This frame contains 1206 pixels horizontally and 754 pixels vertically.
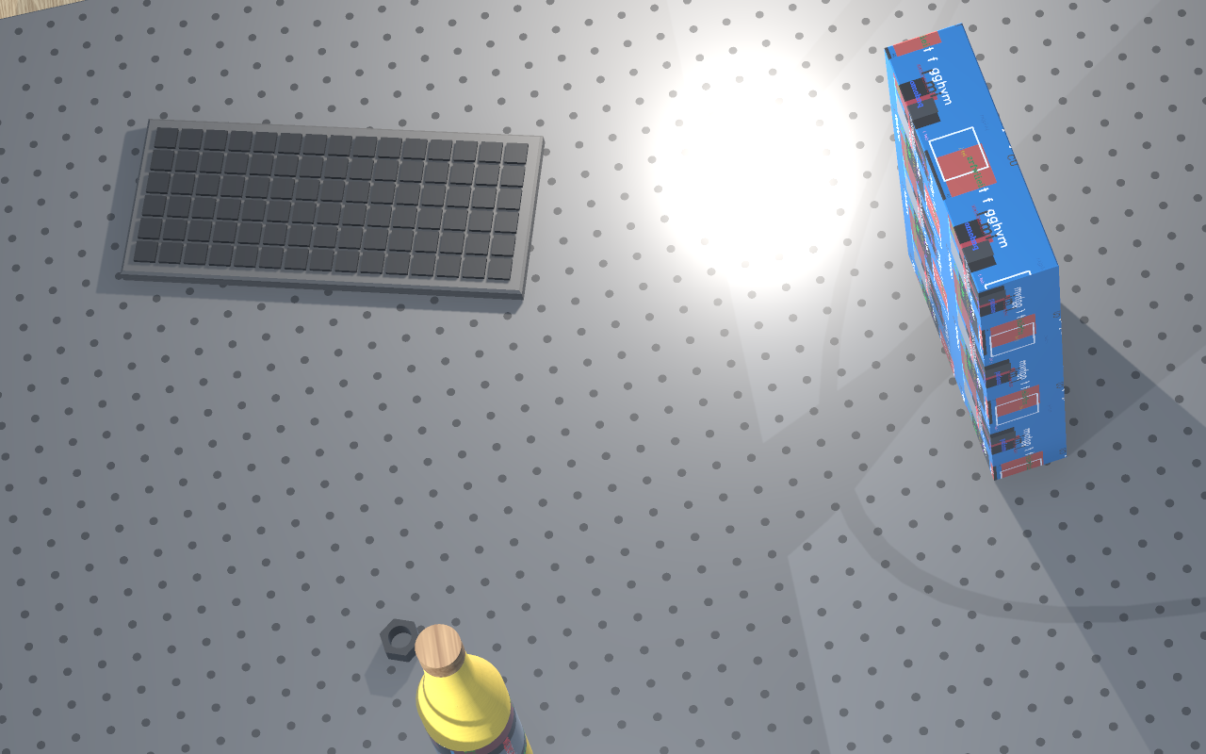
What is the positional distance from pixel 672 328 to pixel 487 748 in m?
0.388

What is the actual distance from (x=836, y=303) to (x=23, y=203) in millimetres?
619

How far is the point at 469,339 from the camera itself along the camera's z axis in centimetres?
287.1

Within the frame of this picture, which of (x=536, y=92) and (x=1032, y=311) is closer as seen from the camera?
(x=1032, y=311)

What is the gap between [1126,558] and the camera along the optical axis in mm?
2737

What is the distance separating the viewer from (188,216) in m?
2.927

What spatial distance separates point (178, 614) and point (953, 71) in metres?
0.686

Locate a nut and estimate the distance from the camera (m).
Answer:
[392,632], 2.773 m

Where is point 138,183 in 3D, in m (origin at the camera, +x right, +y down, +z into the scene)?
(-0.346, -0.144, 2.945)

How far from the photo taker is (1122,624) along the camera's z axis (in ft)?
8.916

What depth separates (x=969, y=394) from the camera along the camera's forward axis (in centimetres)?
275.3

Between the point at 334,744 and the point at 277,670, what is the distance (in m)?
0.071

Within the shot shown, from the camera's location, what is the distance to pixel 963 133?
255.0cm

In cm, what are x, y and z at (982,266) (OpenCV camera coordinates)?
(24.0, -7.0, 250.8)

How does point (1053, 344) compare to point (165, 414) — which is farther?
point (165, 414)

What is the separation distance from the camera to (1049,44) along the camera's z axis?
2.915m

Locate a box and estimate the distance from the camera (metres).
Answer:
(979, 251), 2.513 metres

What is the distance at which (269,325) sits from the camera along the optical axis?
2.896 m
